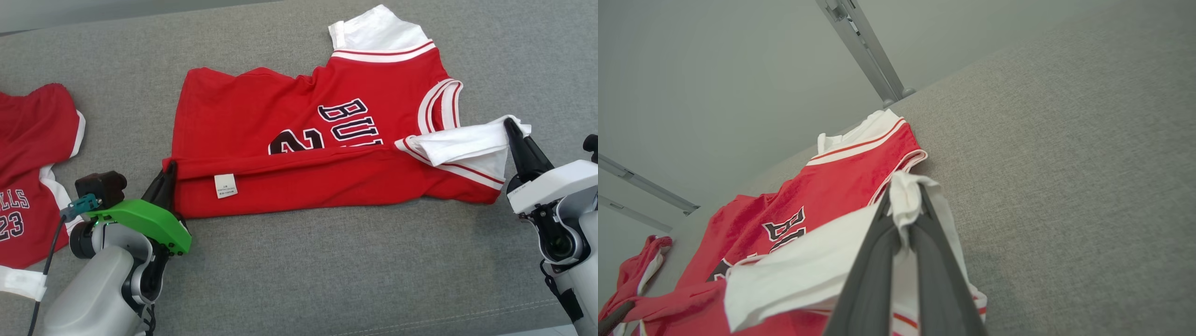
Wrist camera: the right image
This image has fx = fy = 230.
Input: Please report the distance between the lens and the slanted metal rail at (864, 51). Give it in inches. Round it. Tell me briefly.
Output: Its depth is about 23 in.
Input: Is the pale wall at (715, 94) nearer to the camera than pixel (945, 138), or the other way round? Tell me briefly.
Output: Pixel (945, 138).
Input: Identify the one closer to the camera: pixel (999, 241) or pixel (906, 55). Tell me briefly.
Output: Pixel (999, 241), it seems.
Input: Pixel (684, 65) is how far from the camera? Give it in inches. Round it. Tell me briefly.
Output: Estimated at 23 in.
